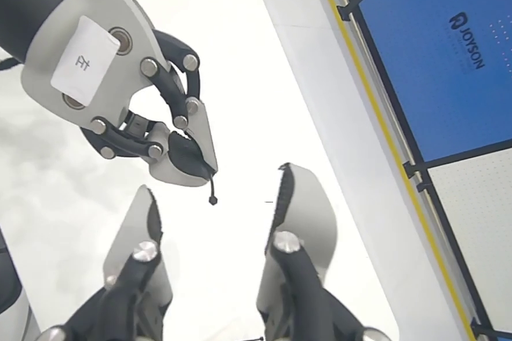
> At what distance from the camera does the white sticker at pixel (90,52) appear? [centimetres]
12.6
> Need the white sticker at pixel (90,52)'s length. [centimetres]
3.7
